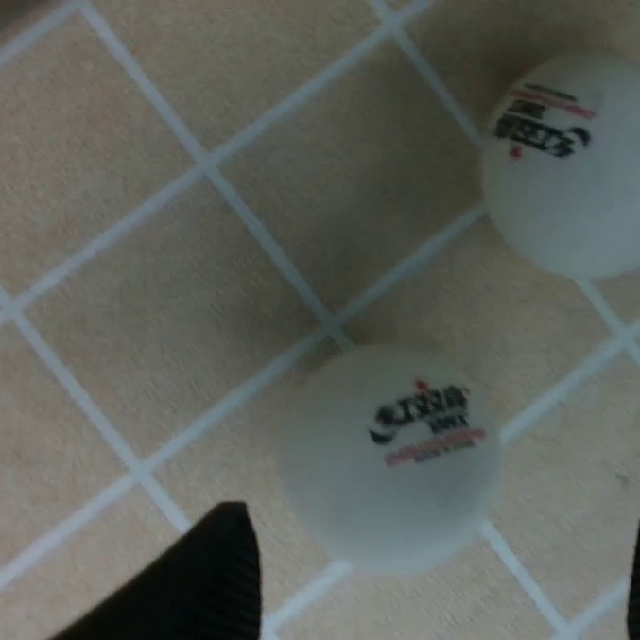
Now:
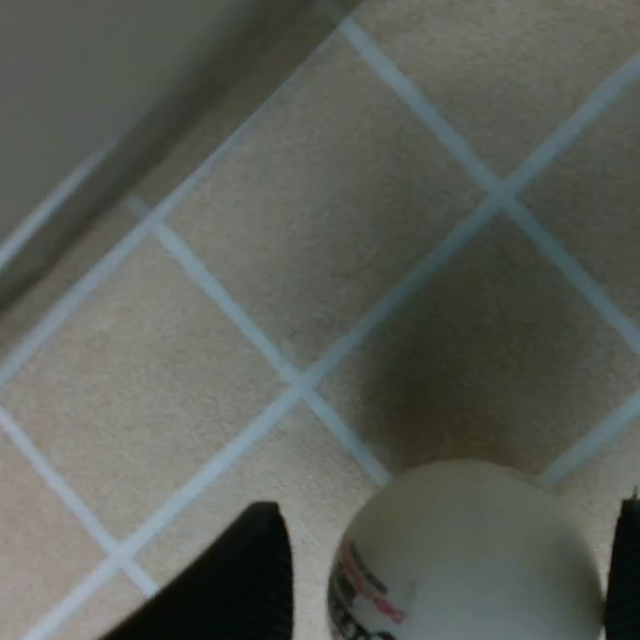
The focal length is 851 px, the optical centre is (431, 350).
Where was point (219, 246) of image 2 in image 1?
out of view
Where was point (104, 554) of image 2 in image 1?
[195, 163]
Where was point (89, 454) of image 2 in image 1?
[192, 68]
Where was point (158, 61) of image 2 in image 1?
out of view
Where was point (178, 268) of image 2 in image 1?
out of view
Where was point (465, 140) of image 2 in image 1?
out of view
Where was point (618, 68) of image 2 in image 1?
out of view
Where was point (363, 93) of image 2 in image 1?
out of view
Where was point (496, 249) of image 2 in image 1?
out of view
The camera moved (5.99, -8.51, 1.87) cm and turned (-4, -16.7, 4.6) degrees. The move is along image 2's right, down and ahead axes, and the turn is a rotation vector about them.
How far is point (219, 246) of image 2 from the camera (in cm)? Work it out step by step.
Same point in image 1: out of view, so can't triangulate
Depth by eye ≈ 14.7 cm
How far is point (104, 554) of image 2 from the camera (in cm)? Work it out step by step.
Same point in image 1: (195, 163)
Lens distortion: small
Without the rotation = (195, 163) rotated by (4, 16.7, -4.6) degrees = (431, 117)
Shift in y = 117 - 554 = -437 px
Pixels from centre = 117 - 350 = -233 px
Depth = (focal length × move down - pixels from centre × move ahead) / shift = (851 × (-8.51) - (-233) × 1.87) / (-437) = (-7242.01 - (-435.71)) / (-437) = -6806.3 / (-437) = 15.6 cm
